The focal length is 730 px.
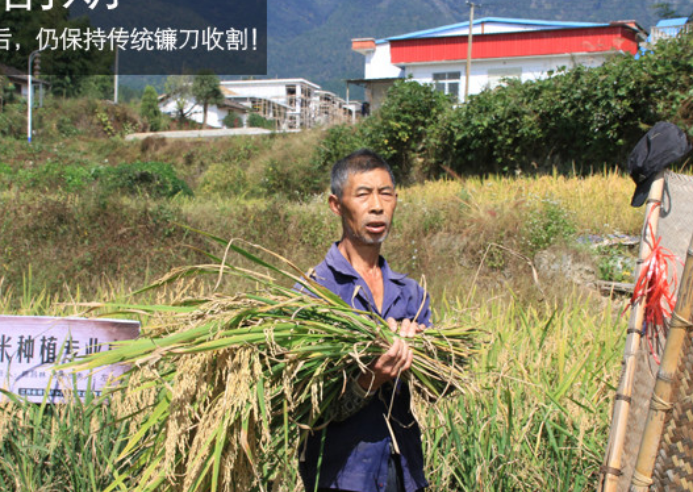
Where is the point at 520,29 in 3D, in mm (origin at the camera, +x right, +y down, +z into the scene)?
(8859, -11044, 38053)

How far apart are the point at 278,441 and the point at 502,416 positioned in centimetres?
153

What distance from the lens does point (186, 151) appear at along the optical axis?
26342mm

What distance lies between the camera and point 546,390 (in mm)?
3145

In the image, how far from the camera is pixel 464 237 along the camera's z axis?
8417mm

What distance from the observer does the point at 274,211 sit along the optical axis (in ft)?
32.8

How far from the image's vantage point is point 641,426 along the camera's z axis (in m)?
2.36

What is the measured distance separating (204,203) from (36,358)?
9575 millimetres

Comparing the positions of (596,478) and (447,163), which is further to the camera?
(447,163)

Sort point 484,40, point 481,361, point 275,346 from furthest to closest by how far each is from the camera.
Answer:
point 484,40 > point 481,361 > point 275,346

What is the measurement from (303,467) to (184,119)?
46419 mm

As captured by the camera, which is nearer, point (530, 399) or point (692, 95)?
point (530, 399)

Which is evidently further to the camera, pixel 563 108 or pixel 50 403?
pixel 563 108

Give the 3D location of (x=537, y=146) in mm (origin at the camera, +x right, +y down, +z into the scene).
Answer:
(3294, -1713, 12823)

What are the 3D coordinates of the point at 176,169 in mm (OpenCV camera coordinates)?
(-5668, -2565, 24428)

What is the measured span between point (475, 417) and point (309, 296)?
1.45m

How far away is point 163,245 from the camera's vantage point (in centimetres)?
894

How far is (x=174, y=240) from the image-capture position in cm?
894

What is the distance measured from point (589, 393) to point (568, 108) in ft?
31.0

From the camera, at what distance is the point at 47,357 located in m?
3.10

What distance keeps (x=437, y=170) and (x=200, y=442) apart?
44.9 ft

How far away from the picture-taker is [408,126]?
15.4m

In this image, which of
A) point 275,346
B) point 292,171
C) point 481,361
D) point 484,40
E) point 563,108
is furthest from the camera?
point 484,40
